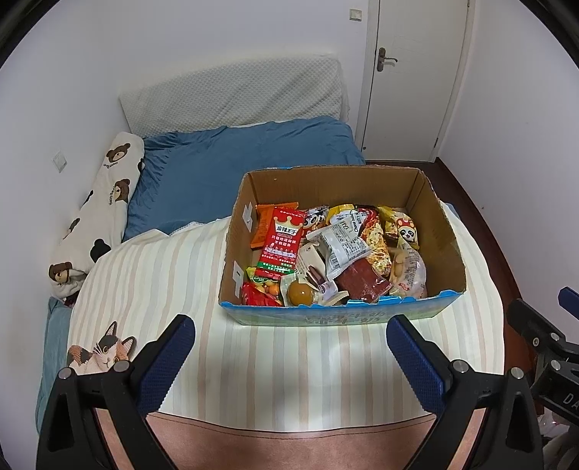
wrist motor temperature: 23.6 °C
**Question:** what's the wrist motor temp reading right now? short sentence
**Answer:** The wrist motor is at 23.6 °C.

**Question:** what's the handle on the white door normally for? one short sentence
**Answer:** It's used to open and close the door.

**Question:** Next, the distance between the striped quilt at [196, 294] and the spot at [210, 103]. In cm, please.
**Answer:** 135.3 cm.

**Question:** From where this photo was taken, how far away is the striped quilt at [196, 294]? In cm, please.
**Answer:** 38.2 cm.

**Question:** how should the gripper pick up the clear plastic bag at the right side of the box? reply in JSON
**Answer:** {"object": "clear plastic bag", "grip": "gentle pinch on a loose fold of the plastic", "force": "low", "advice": "lift slowly straight up so the bag doesn't tear or snag on the other packets"}

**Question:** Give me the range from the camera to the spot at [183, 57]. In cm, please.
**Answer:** 100.4 cm.

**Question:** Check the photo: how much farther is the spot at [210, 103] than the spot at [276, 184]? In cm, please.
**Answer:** 84.8 cm.

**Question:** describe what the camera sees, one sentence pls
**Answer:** An open cardboard box full of assorted snack packets sits on a bed with a striped cover and blue bedding, with a white door behind and black gripper parts at the edges of the view.

